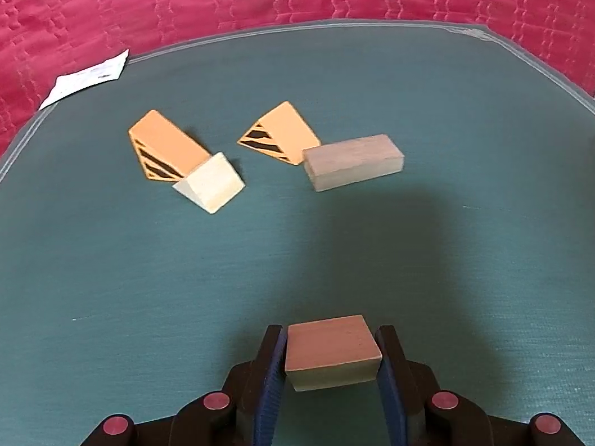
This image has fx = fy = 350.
the cream wedge width estimate: 33 mm
the reddish-brown wooden block near [332, 346]/the grey-brown rectangular block near [354, 162] farther from lens: The grey-brown rectangular block
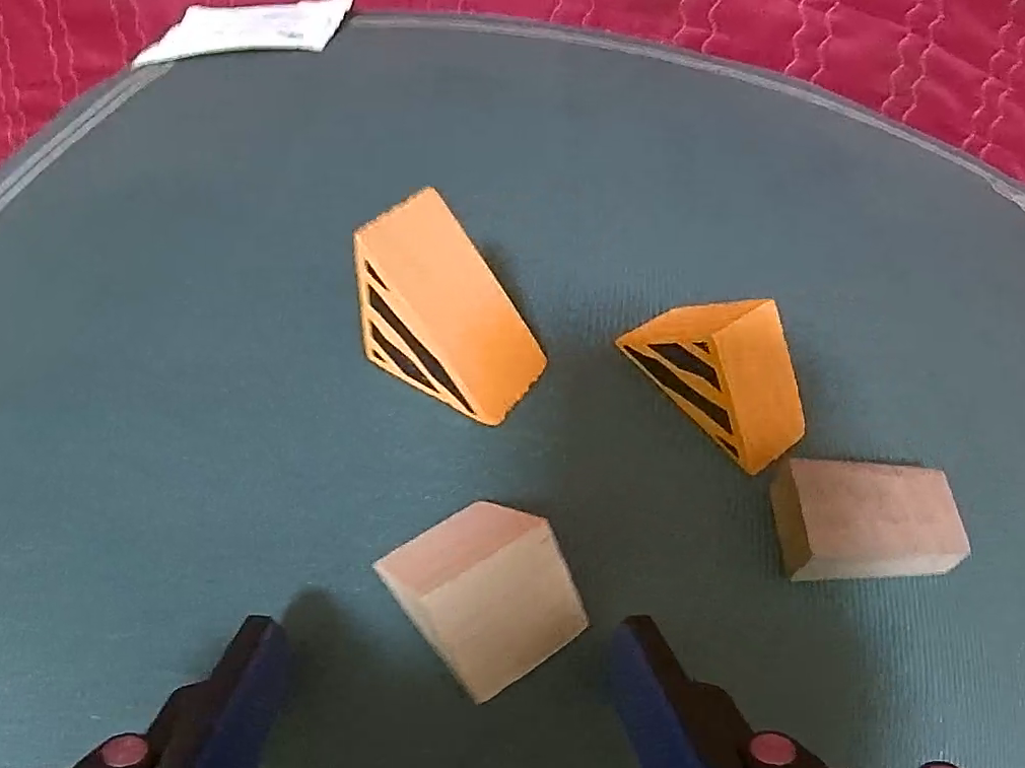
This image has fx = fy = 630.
the pale wooden block near [480, 600] width estimate: 31 mm
the green mat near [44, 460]/the pale wooden block near [480, 600] farther from lens: The green mat
